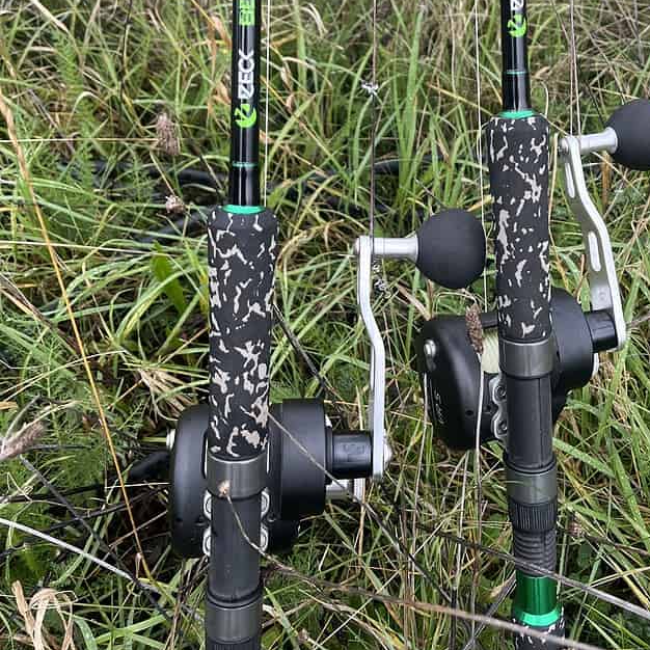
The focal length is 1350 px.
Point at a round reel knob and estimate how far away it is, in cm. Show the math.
Pixel: (451, 248)
Endpoints: (452, 209), (452, 289)
Size in pixels = 289 - 209 = 80 px
Physical size ≈ 3.8 cm
Depth = focal length · physical size / size in pixels = 1350 · 3.8 / 80 = 64.1 cm
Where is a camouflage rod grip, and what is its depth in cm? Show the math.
Pixel: (239, 327)
Endpoints: (237, 457), (244, 213)
Size in pixels = √((244 - 237)² + (457 - 213)²) = 244 px
Physical size ≈ 11.1 cm
Depth = focal length · physical size / size in pixels = 1350 · 11.1 / 244 = 61.4 cm
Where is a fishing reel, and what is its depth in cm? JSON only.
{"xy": [572, 326], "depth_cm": 67.5}
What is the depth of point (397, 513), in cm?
77.8
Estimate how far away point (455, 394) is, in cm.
64.9
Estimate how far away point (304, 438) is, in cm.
63.1
